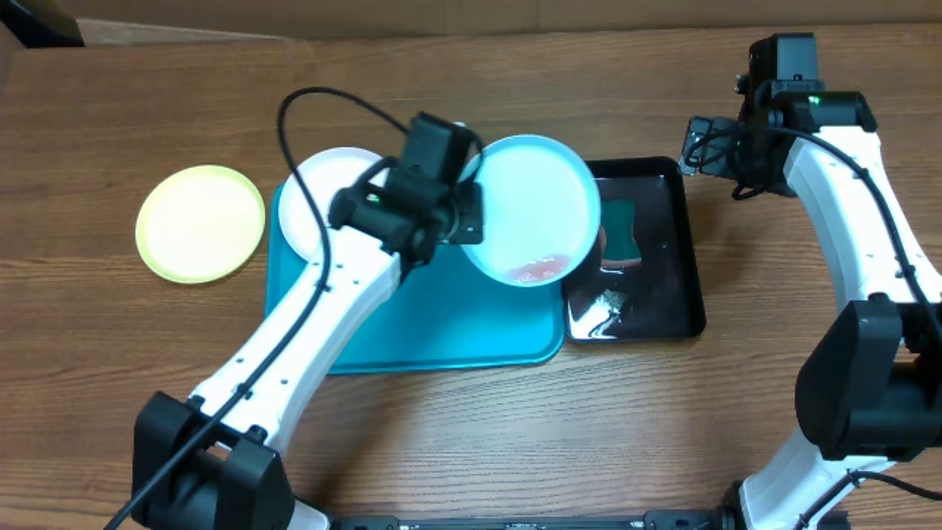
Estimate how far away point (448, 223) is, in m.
0.66
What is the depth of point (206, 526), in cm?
44.0
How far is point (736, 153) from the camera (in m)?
0.72
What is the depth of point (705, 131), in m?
0.78
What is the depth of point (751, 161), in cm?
69.4
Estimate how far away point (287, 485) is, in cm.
45.0
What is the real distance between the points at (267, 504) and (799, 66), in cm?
59.4
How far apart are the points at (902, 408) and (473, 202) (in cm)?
41.6
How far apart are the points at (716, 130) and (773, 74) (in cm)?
11.7
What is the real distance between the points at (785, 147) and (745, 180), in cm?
17.6
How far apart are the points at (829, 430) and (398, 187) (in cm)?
38.7
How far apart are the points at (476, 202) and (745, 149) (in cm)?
28.4
